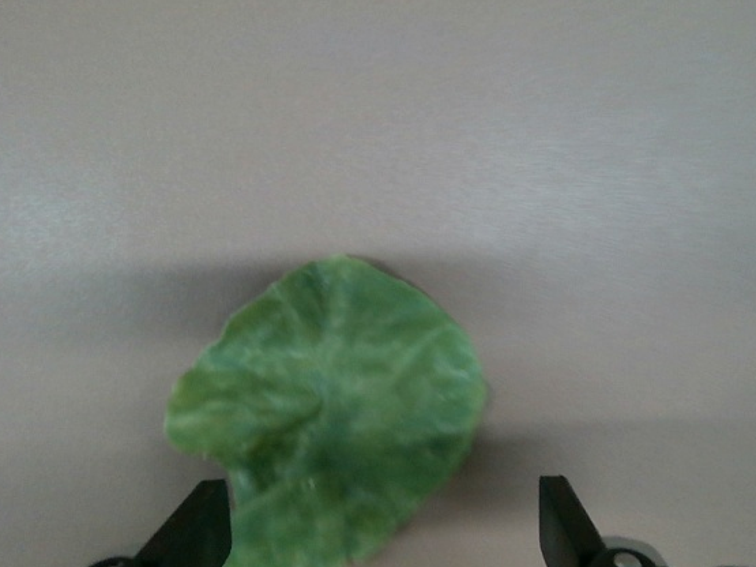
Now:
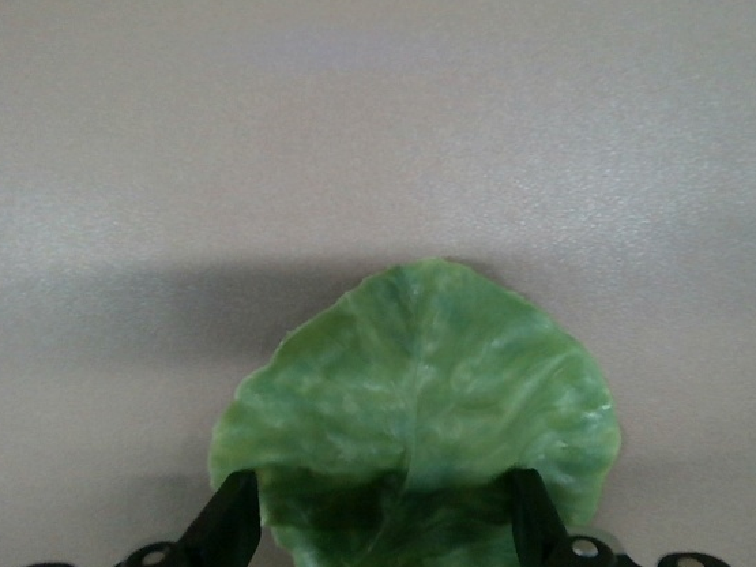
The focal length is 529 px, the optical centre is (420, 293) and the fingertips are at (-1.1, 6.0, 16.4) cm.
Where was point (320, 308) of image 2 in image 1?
[254, 295]
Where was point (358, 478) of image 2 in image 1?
[283, 422]
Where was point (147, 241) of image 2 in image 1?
[115, 234]
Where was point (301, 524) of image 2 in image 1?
[237, 453]
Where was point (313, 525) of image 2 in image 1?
[246, 454]
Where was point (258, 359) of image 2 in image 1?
[208, 333]
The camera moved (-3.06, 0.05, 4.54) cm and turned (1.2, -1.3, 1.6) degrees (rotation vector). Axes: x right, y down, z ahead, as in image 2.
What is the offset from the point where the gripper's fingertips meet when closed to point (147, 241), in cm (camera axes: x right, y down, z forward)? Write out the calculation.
Same point in image 1: (115, 234)
Lens distortion: small, but there's too little parallax to triangulate reliably
Depth: about 15.6 cm
Right of the camera = (x - centre x) * depth / focal length = (147 - 420) * 15.6 / 529 = -8.1 cm
Down from the camera = (y - centre y) * depth / focal length = (241 - 293) * 15.6 / 529 = -1.5 cm
From the fingertips = (right, down, depth) - fingertips = (-8.1, -1.5, 15.6) - (-1.1, 6.0, 16.4) = (-7.0, -7.5, -0.8) cm
Between the fingers? no
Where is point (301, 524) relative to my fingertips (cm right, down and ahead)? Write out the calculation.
Same point in image 1: (237, 453)
Lens distortion: small
With the camera's turn undone = (237, 453) rotated by (-1.2, 1.3, -1.6) degrees = (254, 469)
Shift in y = 469 - 524 = -55 px
Pixels from centre = 469 - 293 = 176 px
Depth = (focal length * move down - pixels from centre * move ahead) / shift = (529 * 0.05 - 176 * 4.54) / (-55) = (26.45 - 799.04) / (-55) = -772.59 / (-55) = 14.0 cm
Right of the camera = (x - centre x) * depth / focal length = (301 - 420) * 14.0 / 529 = -3.1 cm
Down from the camera = (y - centre y) * depth / focal length = (524 - 293) * 14.0 / 529 = 6.1 cm
From the fingertips = (right, down, depth) - fingertips = (-3.1, 6.1, 14.0) - (-1.1, 6.0, 16.4) = (-2.0, 0.1, -2.4) cm
Between the fingers? maybe
